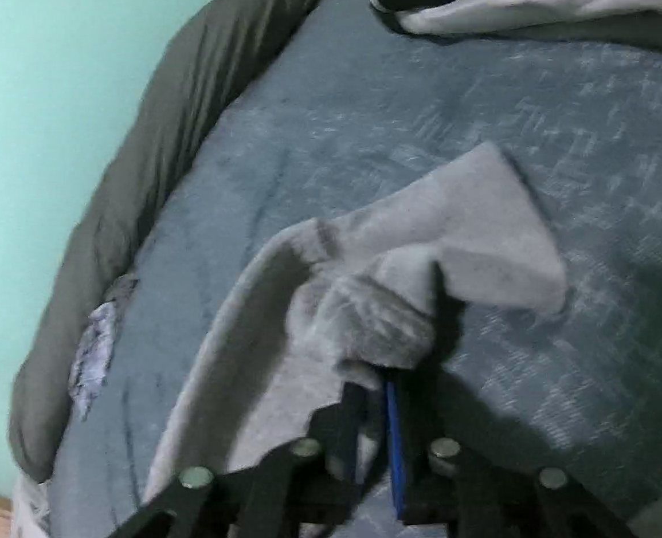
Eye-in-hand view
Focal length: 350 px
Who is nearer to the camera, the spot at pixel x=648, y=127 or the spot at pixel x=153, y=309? the spot at pixel x=648, y=127
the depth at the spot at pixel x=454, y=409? approx. 4.0in
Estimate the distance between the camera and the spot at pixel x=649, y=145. approx. 3.1in
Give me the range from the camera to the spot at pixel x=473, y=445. approx. 3.6in
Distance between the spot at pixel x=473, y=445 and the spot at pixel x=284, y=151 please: approx. 11.8in
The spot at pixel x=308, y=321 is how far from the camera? approx. 5.2in
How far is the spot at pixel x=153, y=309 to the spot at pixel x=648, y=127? approx. 20.0in
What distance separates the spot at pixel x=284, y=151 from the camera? approx. 12.8in
